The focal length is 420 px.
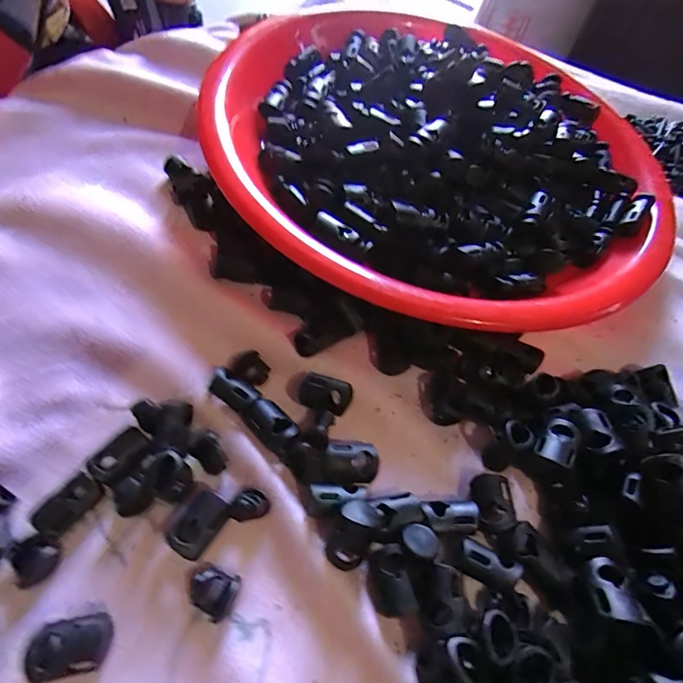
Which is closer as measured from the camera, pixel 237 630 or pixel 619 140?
pixel 237 630

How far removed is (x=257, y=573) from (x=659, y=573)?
130mm

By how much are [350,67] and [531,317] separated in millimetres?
186

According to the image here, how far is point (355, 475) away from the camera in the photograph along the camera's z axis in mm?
154

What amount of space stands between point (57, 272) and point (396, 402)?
0.164m

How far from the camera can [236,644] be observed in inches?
5.07

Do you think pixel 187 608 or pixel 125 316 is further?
pixel 125 316

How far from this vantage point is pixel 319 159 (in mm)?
210

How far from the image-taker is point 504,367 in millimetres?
183

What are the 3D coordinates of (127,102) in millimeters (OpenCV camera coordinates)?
(-132, -149, 268)

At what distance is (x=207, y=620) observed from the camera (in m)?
0.131

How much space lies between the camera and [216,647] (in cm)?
12.7

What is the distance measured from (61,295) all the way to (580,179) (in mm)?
271

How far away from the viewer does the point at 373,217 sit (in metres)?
0.188

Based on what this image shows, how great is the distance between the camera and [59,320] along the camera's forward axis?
18.3 centimetres

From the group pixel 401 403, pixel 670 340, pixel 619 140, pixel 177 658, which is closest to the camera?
pixel 177 658

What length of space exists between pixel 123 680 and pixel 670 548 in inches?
6.81

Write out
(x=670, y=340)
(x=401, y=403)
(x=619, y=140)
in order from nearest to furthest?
1. (x=401, y=403)
2. (x=670, y=340)
3. (x=619, y=140)

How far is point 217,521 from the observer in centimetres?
13.9

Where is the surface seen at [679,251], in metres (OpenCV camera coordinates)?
(0.196, -0.052, 0.238)

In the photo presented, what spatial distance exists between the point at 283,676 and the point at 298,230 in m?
0.157

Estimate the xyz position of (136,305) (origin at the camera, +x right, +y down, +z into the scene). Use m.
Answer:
(-0.090, -0.016, 0.189)
